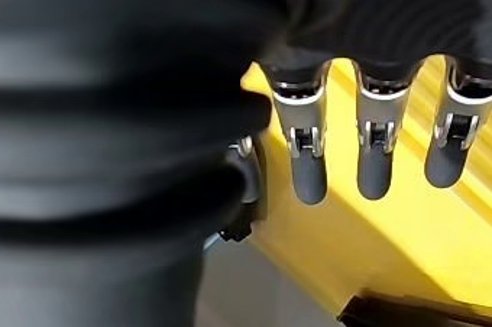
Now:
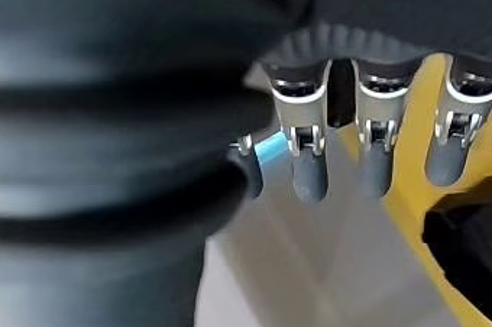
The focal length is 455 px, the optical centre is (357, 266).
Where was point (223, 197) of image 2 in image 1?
on the gripper
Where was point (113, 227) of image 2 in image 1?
on the gripper
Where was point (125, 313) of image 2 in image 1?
on the gripper
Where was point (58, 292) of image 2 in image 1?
on the gripper
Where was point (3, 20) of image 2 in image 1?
on the gripper
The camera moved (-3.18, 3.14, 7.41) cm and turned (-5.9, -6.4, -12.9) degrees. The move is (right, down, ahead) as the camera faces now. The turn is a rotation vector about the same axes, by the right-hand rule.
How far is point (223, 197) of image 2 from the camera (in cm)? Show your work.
Same point in image 1: it moves with the camera, so can't triangulate
Depth by eye ≈ 6.4 cm
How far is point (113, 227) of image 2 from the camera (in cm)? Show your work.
Same point in image 1: it moves with the camera, so can't triangulate
Depth by eye ≈ 5.4 cm
